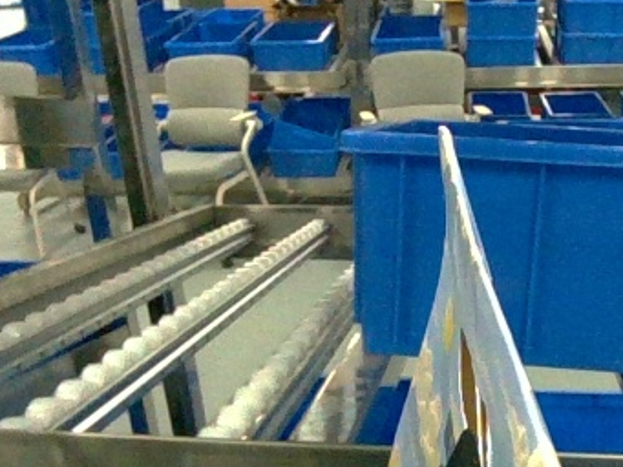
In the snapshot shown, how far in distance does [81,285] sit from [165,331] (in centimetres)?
29.3

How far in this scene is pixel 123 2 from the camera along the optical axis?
1.191 metres

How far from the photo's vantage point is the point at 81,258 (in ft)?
3.422

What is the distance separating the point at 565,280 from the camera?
522mm

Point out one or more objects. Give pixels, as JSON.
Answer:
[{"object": "flower-printed bag panel", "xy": [512, 435]}]

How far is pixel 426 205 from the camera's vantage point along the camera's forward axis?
0.533 metres

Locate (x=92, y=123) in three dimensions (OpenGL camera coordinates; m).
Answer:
(-0.357, 0.182, -1.309)

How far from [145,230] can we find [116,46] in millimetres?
283

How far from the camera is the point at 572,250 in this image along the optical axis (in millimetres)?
514

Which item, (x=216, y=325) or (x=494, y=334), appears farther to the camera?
(x=216, y=325)

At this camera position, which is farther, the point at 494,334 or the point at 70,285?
the point at 70,285

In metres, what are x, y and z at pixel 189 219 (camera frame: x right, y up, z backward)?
(-0.210, 0.022, -1.352)

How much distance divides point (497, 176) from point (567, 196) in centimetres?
5.1

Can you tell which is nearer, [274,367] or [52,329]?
[274,367]

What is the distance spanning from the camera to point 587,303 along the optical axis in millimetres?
523

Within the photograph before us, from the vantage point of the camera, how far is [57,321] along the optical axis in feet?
2.830

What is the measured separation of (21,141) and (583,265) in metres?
0.913

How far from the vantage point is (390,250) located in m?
0.551
